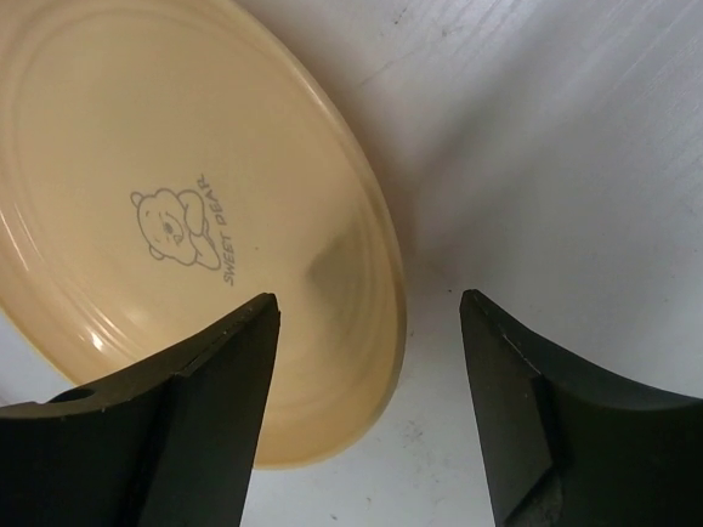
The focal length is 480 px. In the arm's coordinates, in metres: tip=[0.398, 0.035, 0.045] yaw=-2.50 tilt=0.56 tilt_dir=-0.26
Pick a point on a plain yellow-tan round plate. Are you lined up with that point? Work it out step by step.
Plain yellow-tan round plate: pixel (182, 177)
Where the gripper would land: (381, 285)
Error right in the image ≈ -0.078 m
Error up in the image ≈ 0.027 m
Image right, in the arm's axes = (cos(yaw), sin(yaw)) = (cos(-2.50), sin(-2.50)) = (-0.801, -0.598)
Image up, in the arm's axes = (-sin(yaw), cos(yaw)) = (0.598, -0.801)
Move = error right · image right + error up · image up = -0.078 · (-0.801, -0.598) + 0.027 · (0.598, -0.801) = (0.079, 0.025) m
New position = tip + move = (0.398, 0.035) + (0.079, 0.025) = (0.477, 0.060) m
Length of the move = √(0.079² + 0.025²) = 0.083 m
Lined up (within 0.02 m)? 0.083 ≥ 0.02, so no
